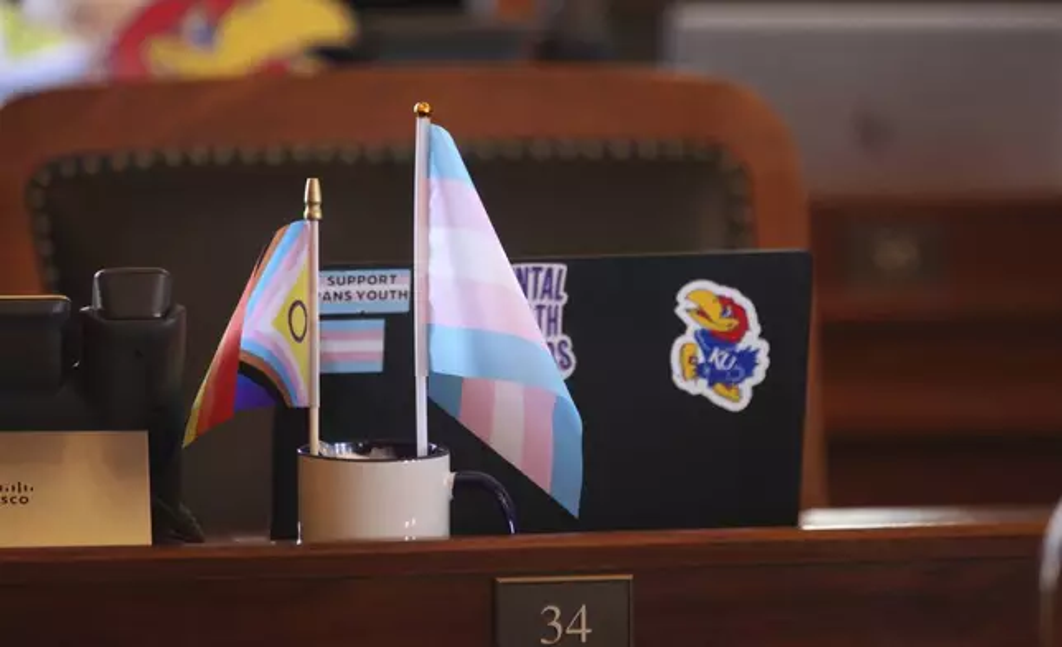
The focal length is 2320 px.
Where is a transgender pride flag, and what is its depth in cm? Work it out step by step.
Position in the image: (490, 337)
Opposite edges: (431, 126), (576, 515)
Span in pixels = sqrt((576 - 431)**2 + (515 - 126)**2) = 415 px
Actual span ~ 22.6 cm
Distance = focal length * actual span / span in pixels = 2320 * 22.6 / 415 = 126.3 cm
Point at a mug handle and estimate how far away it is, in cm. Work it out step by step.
Position in the image: (493, 489)
Opposite edges: (457, 472), (516, 530)
Span in pixels = sqrt((516 - 457)**2 + (530 - 472)**2) = 83 px
Actual span ~ 4.5 cm
Distance = focal length * actual span / span in pixels = 2320 * 4.5 / 83 = 125.8 cm
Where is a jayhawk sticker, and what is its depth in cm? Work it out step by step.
Position in the image: (718, 345)
Opposite edges: (706, 281), (731, 410)
Span in pixels = sqrt((731 - 706)**2 + (410 - 281)**2) = 131 px
Actual span ~ 7.4 cm
Distance = focal length * actual span / span in pixels = 2320 * 7.4 / 131 = 131.1 cm
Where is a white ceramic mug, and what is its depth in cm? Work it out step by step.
Position in the image: (383, 492)
Opposite edges: (299, 492), (507, 492)
Span in pixels = 507 - 299 = 208 px
Actual span ~ 11.0 cm
Distance = focal length * actual span / span in pixels = 2320 * 11.0 / 208 = 122.7 cm
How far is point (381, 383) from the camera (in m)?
1.316
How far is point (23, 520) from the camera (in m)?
1.238
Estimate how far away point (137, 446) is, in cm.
125.1
